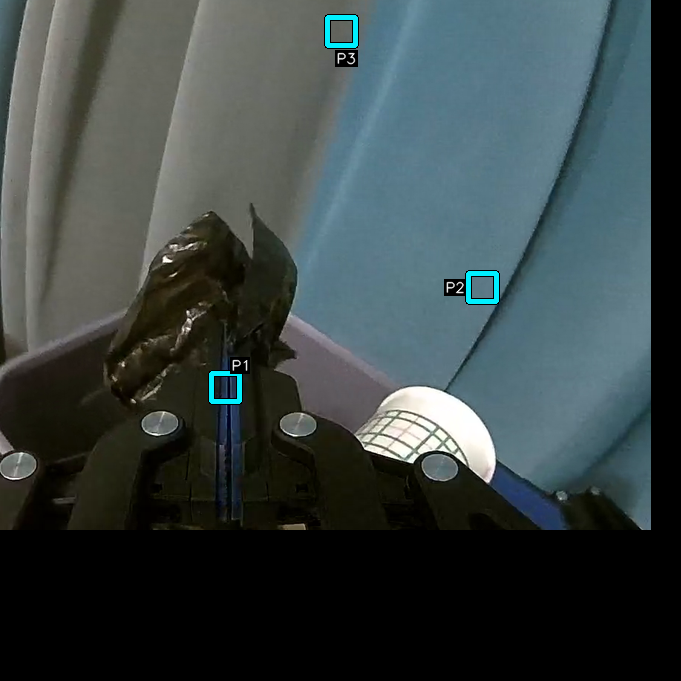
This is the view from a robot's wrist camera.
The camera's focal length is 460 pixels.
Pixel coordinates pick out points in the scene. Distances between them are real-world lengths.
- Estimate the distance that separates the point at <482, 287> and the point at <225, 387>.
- 22.3 centimetres.
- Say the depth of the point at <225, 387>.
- 9.5 centimetres.
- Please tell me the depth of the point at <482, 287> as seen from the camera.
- 28.1 centimetres.
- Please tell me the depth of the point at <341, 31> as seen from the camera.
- 27.1 centimetres.
